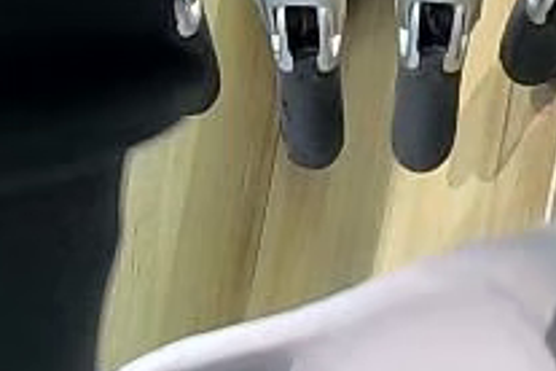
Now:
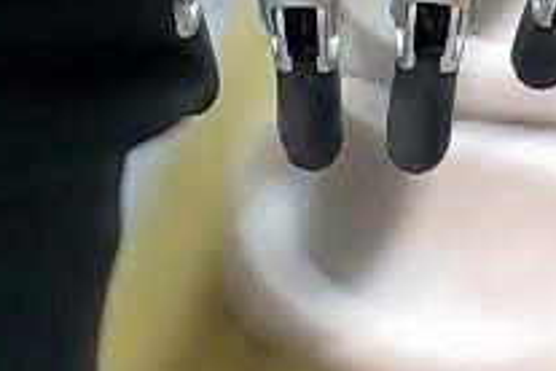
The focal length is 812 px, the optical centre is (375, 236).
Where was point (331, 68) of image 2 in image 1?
on the gripper
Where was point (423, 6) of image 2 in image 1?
on the gripper
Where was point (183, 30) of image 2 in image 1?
on the gripper
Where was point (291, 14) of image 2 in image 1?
on the gripper
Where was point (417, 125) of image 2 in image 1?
on the gripper
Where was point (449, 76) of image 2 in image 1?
on the gripper
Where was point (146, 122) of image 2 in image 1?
on the gripper
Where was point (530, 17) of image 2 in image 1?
on the gripper
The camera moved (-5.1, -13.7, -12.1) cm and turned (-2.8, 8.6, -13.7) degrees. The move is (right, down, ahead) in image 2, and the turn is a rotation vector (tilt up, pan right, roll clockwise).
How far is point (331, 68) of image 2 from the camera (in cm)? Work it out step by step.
Same point in image 1: it moves with the camera, so can't triangulate
Depth by eye ≈ 15.1 cm
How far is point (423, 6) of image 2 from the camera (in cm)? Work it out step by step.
Same point in image 1: it moves with the camera, so can't triangulate
Depth by eye ≈ 13.6 cm
